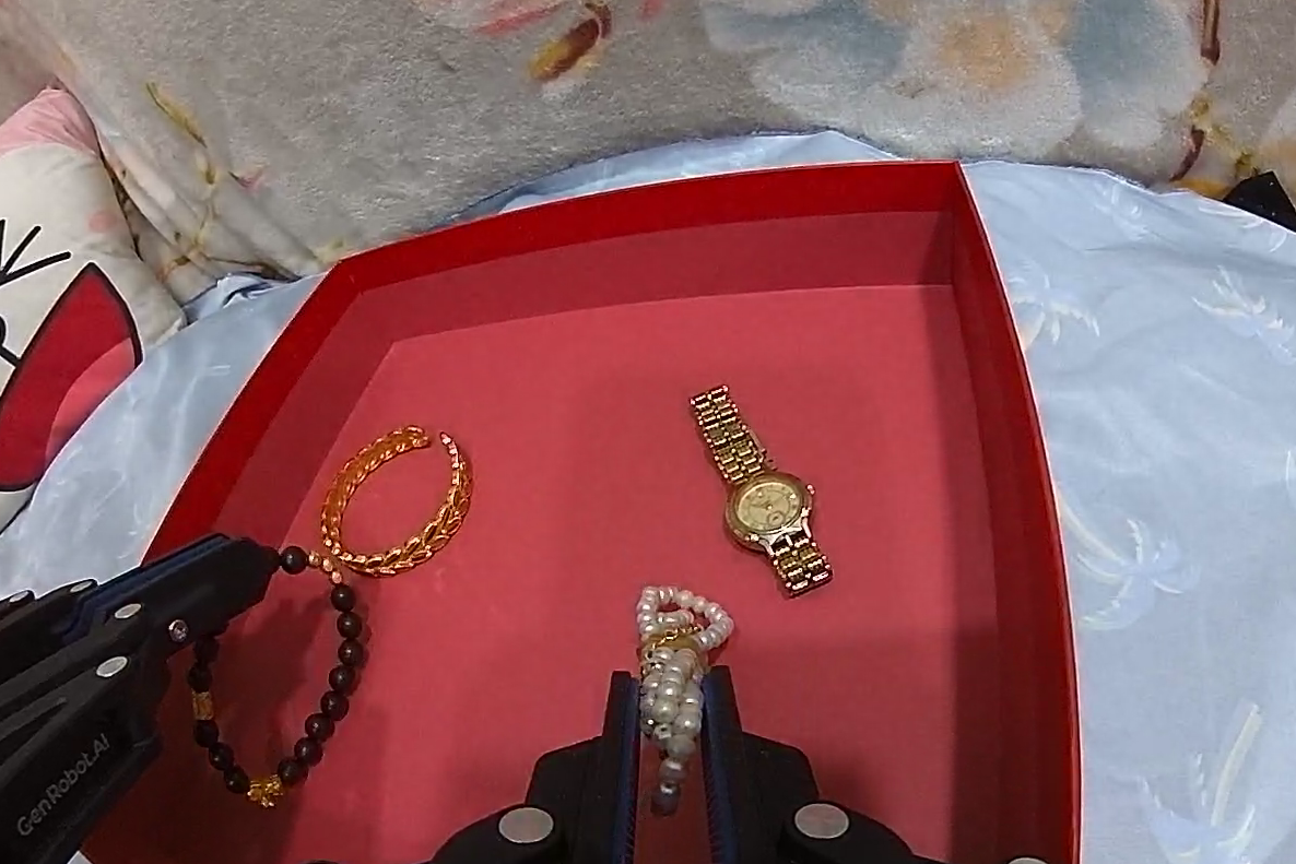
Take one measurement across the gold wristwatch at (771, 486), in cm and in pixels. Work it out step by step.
Actual span ≈ 2.0 cm
Edges: (727, 499), (800, 479)
Span in the image = √((800 - 727)² + (499 - 479)²) = 76 px
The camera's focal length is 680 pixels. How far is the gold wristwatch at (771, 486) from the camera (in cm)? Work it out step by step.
Depth = focal length · actual span / span in the image = 680 · 2.0 / 76 = 17.9 cm
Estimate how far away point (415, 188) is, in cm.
36.0
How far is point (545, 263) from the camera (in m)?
0.236
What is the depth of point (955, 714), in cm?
13.6
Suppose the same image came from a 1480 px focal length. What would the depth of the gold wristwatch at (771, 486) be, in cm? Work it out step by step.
Depth = focal length · actual span / span in the image = 1480 · 2.0 / 76 = 38.9 cm
